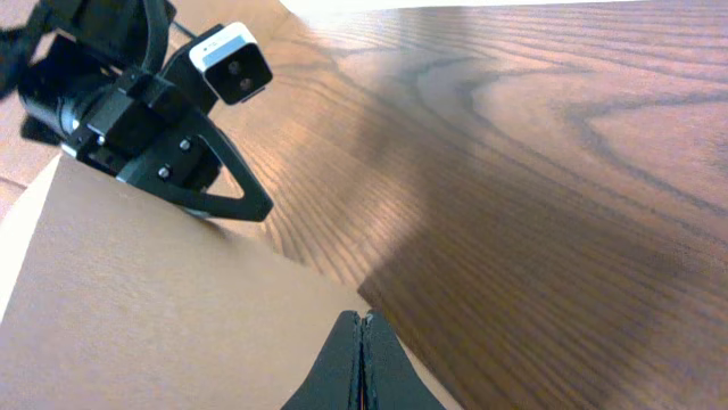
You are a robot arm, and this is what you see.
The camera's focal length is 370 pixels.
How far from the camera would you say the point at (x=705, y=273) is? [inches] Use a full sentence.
The range from the camera to the point at (x=705, y=273) is 7.2 inches.

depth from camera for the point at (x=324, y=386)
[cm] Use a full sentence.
The range from the camera to the point at (x=324, y=386) is 6.0 centimeters.

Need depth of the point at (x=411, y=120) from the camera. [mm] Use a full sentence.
The camera is separated from the point at (x=411, y=120) by 377 millimeters.

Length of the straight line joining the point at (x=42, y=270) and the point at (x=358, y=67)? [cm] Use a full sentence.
distance from the point at (x=42, y=270) to the point at (x=358, y=67) is roughly 44.3 centimeters

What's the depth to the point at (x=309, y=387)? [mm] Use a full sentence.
In camera coordinates, the point at (x=309, y=387) has a depth of 60 millimeters.

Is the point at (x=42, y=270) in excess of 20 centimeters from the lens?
No.

